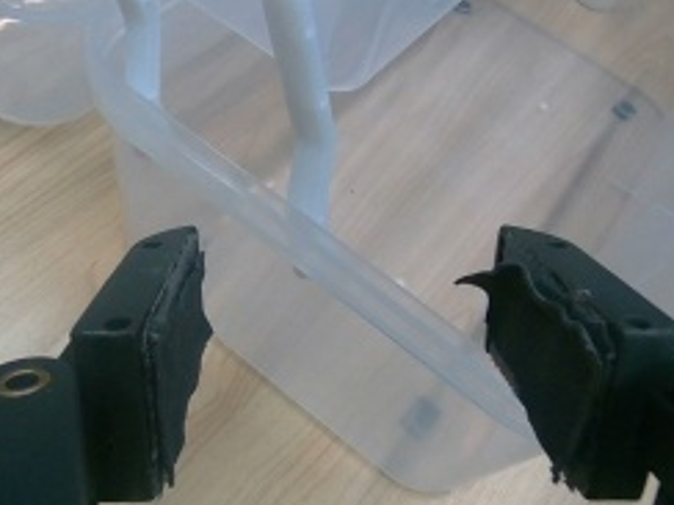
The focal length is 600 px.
Query: Between pixel (114, 291) and pixel (338, 318), how much farther out is the latter, in mm?
Result: Something like 89 mm.
Query: From the camera's point of view, is pixel (313, 500) more than 100 mm away?
Result: yes
Query: Let me know whether pixel (332, 357) is farther from the camera than 450 mm.
Result: no
